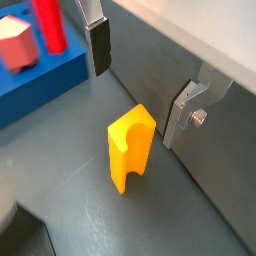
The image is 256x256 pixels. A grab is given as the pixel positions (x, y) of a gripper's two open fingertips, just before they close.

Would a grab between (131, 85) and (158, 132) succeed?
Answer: No

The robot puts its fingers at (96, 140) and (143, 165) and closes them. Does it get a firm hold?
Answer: Yes

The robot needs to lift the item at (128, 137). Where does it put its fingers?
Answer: [[112, 122], [138, 183]]

